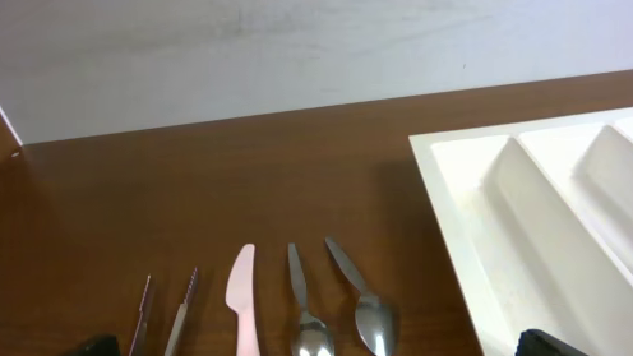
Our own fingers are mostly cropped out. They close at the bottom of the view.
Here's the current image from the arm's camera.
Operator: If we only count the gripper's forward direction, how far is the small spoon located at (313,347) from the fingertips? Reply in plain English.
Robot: Still 5 inches.
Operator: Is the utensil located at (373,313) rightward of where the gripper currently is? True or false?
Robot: true
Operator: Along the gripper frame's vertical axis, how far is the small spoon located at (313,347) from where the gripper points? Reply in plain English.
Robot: Shift 5 inches down.
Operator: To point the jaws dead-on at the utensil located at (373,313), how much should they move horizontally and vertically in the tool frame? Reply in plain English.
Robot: You'd move 1 inch right and 5 inches down.
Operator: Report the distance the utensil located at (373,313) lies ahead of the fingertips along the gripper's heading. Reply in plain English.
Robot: Approx. 6 inches.
